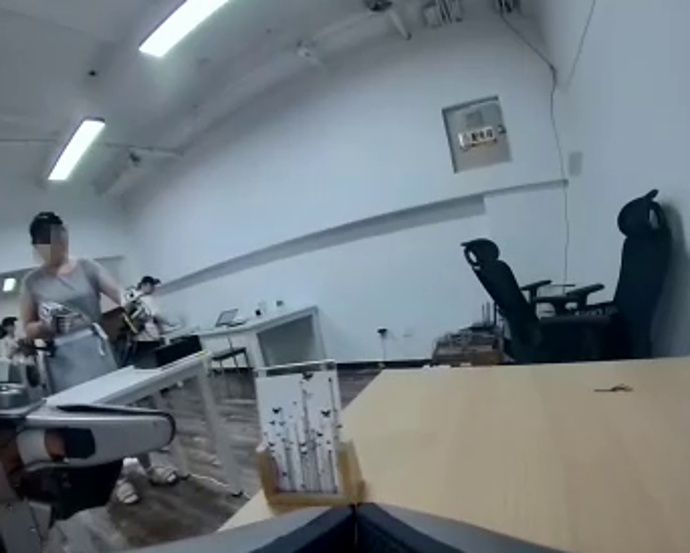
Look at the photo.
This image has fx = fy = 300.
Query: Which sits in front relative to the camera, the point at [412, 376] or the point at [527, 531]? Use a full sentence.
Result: Of the point at [412, 376] and the point at [527, 531], the camera is closer to the point at [527, 531].
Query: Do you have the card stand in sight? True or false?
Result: True
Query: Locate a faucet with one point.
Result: I can't find the faucet in this picture.
